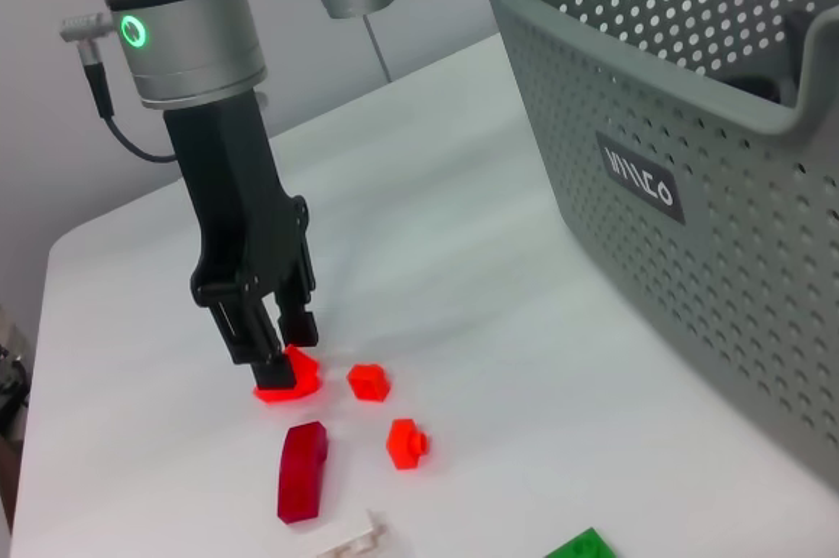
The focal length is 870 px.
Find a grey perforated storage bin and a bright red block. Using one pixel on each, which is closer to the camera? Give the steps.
Grey perforated storage bin: pixel (719, 203), depth ≈ 27.3 cm
Bright red block: pixel (304, 453), depth ≈ 39.1 cm
Comparison: 27.3 < 39.1
Closer: grey perforated storage bin
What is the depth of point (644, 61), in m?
0.27
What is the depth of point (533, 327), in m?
0.43
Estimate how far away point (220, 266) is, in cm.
38.4
